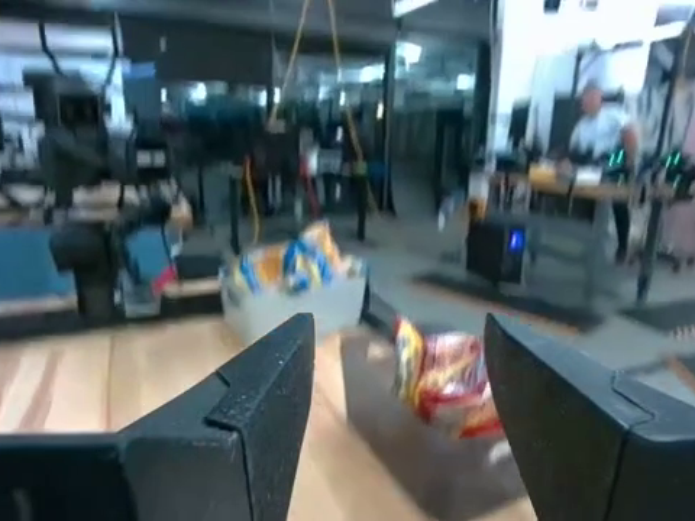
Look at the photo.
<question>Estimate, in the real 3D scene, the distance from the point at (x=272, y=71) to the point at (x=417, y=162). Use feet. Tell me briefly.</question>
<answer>6.0 ft or so.</answer>
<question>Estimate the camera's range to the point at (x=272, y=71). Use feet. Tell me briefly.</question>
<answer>14.9 ft, roughly.</answer>
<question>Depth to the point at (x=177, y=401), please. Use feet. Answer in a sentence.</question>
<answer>It's roughly 0.2 ft from the lens.</answer>
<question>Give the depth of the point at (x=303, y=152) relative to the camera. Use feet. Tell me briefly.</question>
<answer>Roughly 14.9 ft from the viewpoint.</answer>
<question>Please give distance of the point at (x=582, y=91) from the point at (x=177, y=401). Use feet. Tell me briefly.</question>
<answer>Straight line: 13.3 ft.</answer>
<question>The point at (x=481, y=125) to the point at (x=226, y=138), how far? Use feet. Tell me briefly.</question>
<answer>Somewhere around 9.3 ft.</answer>
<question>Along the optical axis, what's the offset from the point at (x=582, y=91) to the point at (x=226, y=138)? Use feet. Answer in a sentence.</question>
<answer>It's 3.4 ft farther away.</answer>
